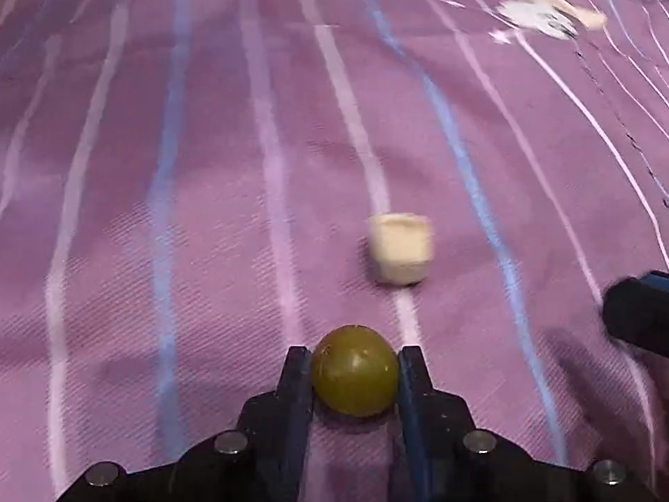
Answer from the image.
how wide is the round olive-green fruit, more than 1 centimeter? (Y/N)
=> Y
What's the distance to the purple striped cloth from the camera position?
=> 16.8 centimeters or so.
